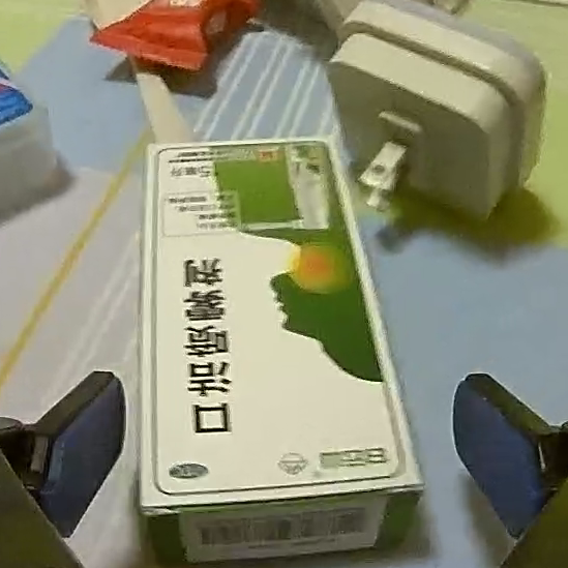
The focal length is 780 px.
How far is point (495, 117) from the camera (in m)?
0.203
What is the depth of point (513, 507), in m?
0.106
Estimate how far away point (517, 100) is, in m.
0.204
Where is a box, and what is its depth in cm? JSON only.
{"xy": [276, 442], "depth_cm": 14.9}
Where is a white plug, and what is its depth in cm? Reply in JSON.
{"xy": [437, 96], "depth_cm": 20.5}
